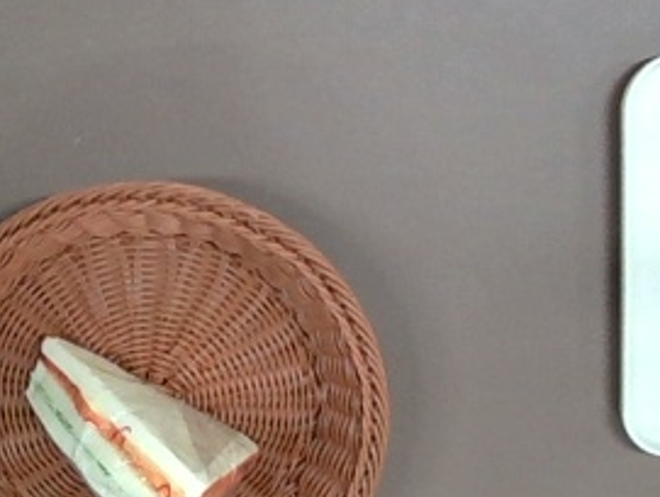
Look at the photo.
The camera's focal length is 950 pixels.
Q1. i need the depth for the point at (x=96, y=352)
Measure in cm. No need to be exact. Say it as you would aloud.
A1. fifty-eight centimetres

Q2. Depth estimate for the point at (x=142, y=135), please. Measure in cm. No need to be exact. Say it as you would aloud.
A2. fifty-seven centimetres

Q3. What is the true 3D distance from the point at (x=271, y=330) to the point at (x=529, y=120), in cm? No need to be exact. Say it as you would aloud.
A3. twenty-one centimetres

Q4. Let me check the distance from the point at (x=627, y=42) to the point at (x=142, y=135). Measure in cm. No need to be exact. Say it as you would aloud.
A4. thirty centimetres

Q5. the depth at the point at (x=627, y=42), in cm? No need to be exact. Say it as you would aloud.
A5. sixty centimetres

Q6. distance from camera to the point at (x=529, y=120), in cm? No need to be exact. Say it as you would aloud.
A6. sixty-one centimetres

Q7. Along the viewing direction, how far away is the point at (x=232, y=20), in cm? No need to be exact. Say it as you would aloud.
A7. fifty-seven centimetres

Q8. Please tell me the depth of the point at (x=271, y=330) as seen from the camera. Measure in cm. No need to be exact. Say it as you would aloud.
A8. fifty-nine centimetres

